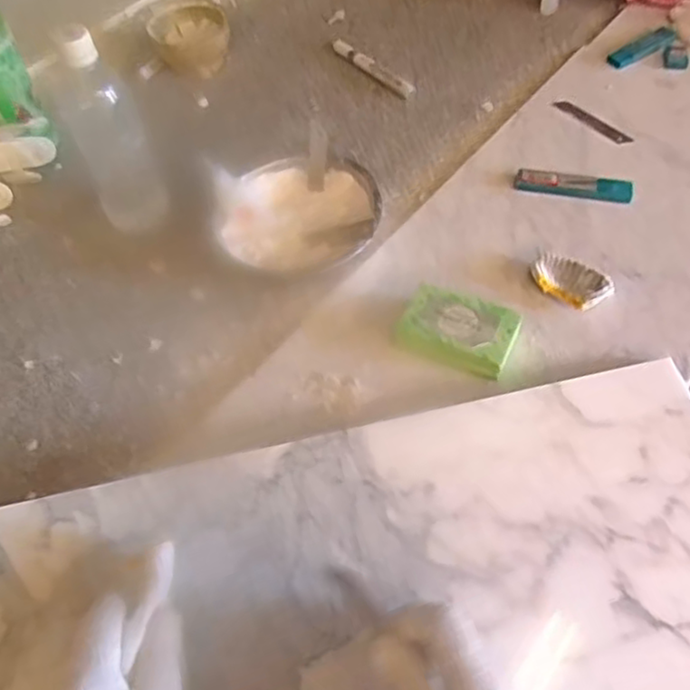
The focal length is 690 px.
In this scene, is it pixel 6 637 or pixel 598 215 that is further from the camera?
pixel 598 215

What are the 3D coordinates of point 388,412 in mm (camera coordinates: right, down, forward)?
(35, 56, 569)

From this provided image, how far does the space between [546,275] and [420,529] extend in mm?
269

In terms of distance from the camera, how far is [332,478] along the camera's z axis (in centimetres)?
50.3

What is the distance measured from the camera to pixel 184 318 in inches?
25.70

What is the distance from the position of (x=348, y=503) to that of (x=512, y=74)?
588 millimetres

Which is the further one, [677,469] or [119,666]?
[677,469]

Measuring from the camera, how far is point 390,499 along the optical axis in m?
0.501

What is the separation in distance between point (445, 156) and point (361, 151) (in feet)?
0.297

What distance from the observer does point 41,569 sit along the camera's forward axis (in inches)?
18.26

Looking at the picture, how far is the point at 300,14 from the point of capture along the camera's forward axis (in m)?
0.927

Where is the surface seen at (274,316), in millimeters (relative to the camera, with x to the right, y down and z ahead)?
(-65, -26, 642)

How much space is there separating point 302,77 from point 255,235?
29.9 centimetres

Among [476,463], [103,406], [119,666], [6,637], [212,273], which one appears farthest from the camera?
[212,273]

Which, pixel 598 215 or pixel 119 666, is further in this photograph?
pixel 598 215

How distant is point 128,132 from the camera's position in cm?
65.4

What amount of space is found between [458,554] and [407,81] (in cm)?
57.9

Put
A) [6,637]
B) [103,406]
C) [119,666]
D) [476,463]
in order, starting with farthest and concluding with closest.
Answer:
[103,406]
[476,463]
[6,637]
[119,666]

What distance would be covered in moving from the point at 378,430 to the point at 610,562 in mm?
189

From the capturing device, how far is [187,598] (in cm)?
45.7

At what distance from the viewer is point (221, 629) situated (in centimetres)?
44.8

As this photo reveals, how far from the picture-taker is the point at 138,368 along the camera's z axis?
621 millimetres

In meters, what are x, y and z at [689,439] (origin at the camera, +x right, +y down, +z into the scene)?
(0.267, 0.074, 0.535)
